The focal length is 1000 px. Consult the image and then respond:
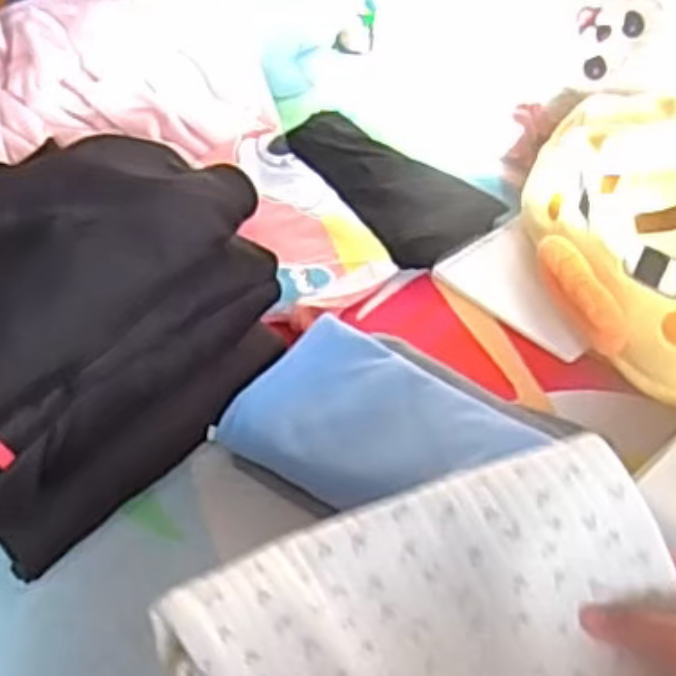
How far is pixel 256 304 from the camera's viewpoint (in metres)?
0.82

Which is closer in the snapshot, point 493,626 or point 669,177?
point 493,626

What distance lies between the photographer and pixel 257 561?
1.763 feet

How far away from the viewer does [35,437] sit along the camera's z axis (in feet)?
2.29

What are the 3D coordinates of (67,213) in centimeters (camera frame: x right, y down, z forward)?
(-20.0, -9.3, 74.0)

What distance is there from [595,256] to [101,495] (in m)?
0.45

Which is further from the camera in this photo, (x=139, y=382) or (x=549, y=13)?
(x=549, y=13)

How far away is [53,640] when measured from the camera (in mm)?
724

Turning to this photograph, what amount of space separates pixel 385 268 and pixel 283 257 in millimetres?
103

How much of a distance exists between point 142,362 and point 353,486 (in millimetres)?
184

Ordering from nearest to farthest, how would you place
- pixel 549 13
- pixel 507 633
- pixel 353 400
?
pixel 507 633 → pixel 353 400 → pixel 549 13

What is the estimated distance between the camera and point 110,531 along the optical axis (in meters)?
0.78

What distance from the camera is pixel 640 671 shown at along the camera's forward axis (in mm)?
531

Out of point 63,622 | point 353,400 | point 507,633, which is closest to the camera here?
point 507,633

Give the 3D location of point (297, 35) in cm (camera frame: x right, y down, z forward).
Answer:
(-5.2, -39.0, 126.4)

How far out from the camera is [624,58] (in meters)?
1.00

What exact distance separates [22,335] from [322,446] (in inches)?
9.91

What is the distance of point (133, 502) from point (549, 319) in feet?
1.41

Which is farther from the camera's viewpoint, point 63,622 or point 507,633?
point 63,622

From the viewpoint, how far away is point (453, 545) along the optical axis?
0.54 m

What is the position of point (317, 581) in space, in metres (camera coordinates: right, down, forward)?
(-0.011, 0.126, 0.533)

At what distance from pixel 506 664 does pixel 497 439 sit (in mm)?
276

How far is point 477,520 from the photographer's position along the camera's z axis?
547 millimetres
